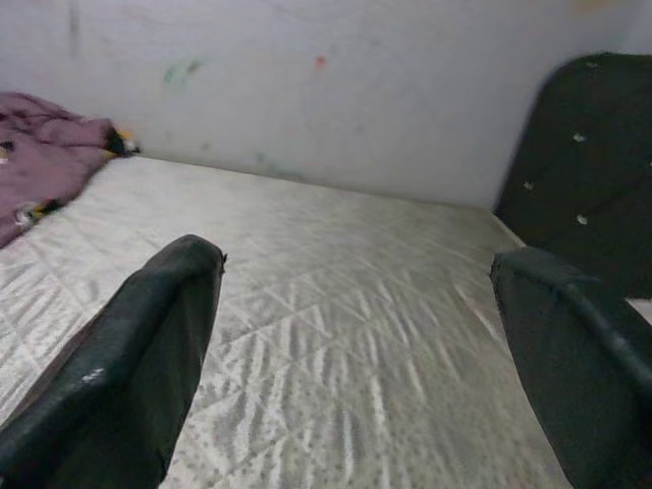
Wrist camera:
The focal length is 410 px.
What is the depth value of pixel (524, 285)?

87 millimetres

Which one's further back, pixel (599, 308) or pixel (405, 241)?

pixel (405, 241)

How distant is pixel (273, 309) from pixel (303, 431)?

258 millimetres

